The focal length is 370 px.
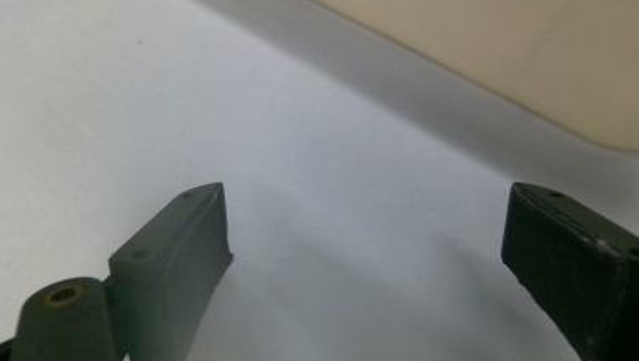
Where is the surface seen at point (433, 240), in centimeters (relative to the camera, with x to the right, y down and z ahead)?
(3.6, 1.9, 11.6)

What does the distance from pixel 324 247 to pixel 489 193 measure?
59mm

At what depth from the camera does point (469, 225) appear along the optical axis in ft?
0.387

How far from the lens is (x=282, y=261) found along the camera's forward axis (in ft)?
0.377

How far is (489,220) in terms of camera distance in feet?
0.389

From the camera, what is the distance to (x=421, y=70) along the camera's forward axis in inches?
5.92

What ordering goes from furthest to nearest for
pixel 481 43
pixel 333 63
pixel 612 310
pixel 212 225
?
pixel 333 63
pixel 481 43
pixel 212 225
pixel 612 310

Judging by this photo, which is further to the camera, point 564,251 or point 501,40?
point 501,40

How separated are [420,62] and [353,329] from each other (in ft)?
0.356

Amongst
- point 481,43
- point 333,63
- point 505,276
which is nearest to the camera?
point 505,276

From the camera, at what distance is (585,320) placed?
66 millimetres

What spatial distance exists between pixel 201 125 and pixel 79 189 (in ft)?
0.153

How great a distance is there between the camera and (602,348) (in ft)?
0.208

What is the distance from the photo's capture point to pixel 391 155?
0.434ft

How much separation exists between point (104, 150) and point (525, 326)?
0.150 m

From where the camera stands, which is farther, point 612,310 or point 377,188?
point 377,188

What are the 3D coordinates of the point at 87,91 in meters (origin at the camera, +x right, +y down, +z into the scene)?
(-0.094, -0.036, 0.152)

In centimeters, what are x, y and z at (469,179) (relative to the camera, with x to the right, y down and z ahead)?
(5.2, 0.0, 12.6)

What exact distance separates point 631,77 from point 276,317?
126 millimetres

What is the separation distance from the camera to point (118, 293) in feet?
0.207

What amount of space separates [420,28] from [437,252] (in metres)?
0.087

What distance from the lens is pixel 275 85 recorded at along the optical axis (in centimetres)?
15.0

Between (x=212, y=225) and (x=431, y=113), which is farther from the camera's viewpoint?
(x=431, y=113)
